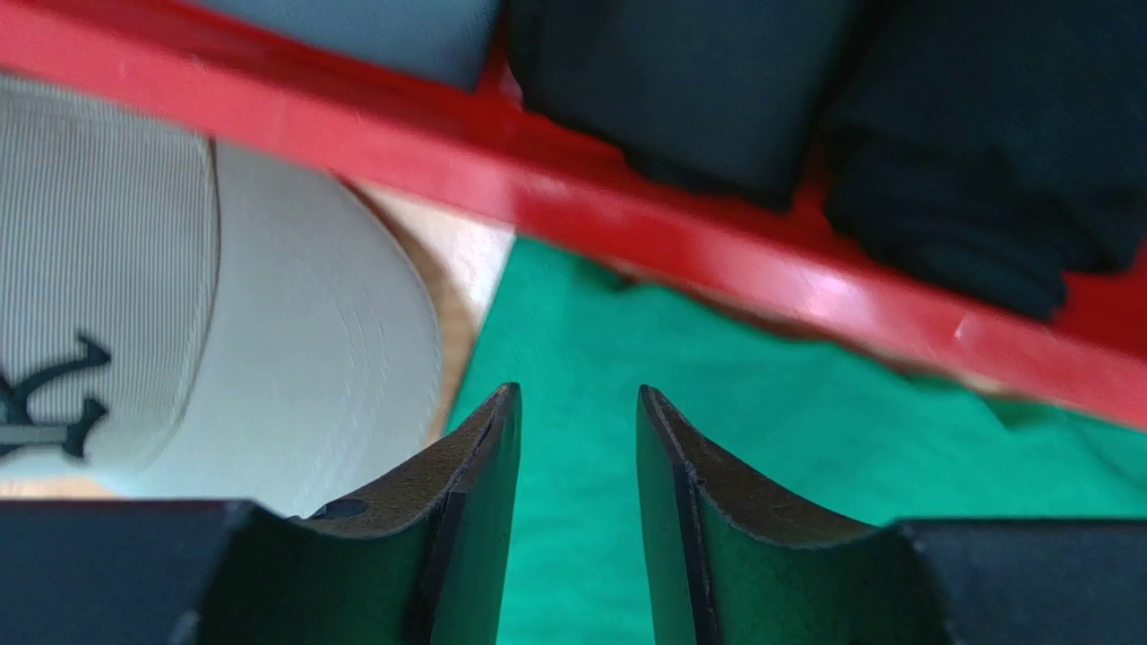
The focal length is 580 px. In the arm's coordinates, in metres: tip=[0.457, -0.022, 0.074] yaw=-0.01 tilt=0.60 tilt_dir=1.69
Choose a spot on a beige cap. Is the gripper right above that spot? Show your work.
Beige cap: at (162, 363)
Spot straight below the gripper: (594, 337)
Offset right in the picture: about -0.137 m
Offset up in the picture: about -0.004 m
Picture right, in the arm's axes = (cos(yaw), sin(yaw)) = (cos(-0.01), sin(-0.01)) = (1.000, -0.010)
Picture up, in the arm's axes = (-sin(yaw), cos(yaw)) = (0.010, 1.000)
Move = offset right * picture right + offset up * picture up = -0.137 * (1.000, -0.010) + (-0.004) * (0.010, 1.000) = (-0.137, -0.003) m
New position = tip + move = (0.457, -0.022) + (-0.137, -0.003) = (0.320, -0.025) m
Distance to move = sqrt((-0.137)^2 + (-0.003)^2) = 0.137 m
Lined up (within 0.02 m)? 0.137 >= 0.02, so no
